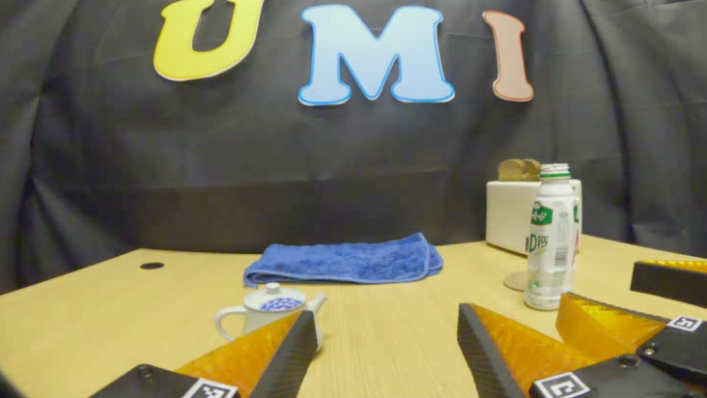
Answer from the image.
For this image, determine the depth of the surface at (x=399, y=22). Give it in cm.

68.2 centimeters

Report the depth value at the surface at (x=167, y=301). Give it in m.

0.418 meters

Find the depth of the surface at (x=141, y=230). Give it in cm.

71.4 centimeters

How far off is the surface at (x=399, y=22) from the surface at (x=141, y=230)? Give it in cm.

94.9 centimeters

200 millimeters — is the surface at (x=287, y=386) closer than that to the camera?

yep

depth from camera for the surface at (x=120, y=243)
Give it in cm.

71.7 centimeters

